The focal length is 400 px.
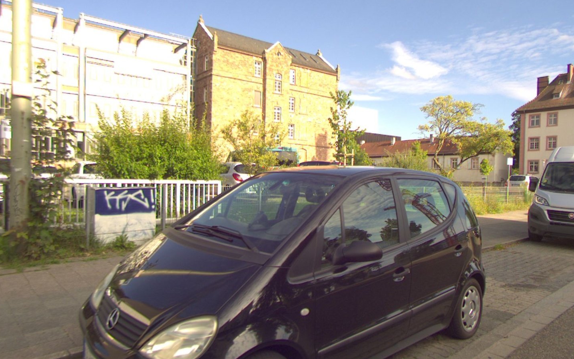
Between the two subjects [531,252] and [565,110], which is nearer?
[531,252]

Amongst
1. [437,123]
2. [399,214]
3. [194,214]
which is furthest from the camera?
[437,123]

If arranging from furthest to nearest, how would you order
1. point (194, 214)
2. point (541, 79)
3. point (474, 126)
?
point (541, 79) → point (474, 126) → point (194, 214)

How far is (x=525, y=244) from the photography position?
9.38 meters

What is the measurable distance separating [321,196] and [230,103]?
50.9 m

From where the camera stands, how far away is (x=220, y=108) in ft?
168

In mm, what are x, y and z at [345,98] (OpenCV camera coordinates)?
(2144, -2876, 14666)

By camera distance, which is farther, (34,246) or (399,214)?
(34,246)

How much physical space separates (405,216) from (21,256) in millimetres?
5566

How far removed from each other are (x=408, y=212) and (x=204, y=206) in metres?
1.69

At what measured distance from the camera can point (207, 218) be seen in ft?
10.7

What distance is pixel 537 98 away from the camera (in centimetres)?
6043

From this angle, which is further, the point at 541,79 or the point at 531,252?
the point at 541,79

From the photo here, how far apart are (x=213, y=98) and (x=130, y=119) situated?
138ft

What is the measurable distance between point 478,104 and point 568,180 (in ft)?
28.0

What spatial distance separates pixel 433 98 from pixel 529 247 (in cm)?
1039

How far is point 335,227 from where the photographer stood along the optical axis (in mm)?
4340

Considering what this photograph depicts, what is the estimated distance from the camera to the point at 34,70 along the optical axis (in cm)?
582

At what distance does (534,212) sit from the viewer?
32.2 ft

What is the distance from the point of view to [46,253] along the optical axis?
612cm

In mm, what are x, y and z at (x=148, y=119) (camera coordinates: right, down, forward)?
(-3552, -1481, 10110)

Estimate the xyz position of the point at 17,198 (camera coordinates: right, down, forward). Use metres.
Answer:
(-4.00, 0.28, 5.82)

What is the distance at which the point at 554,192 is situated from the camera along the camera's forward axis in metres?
9.64
